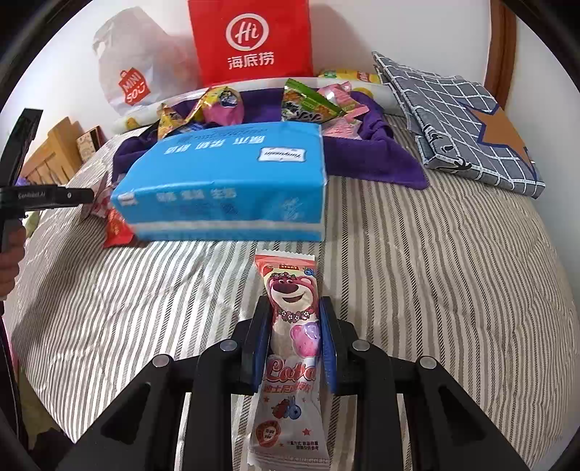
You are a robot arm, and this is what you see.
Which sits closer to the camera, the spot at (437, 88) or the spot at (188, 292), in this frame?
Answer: the spot at (188, 292)
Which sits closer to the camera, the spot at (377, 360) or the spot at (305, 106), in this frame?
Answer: the spot at (377, 360)
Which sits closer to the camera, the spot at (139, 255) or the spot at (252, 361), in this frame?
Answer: the spot at (252, 361)
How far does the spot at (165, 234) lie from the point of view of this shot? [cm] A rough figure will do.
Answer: 15 centimeters
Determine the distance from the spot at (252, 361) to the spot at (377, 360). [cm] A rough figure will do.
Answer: 4 centimeters
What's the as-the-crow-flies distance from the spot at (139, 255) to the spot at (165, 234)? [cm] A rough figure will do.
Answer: 3 centimeters
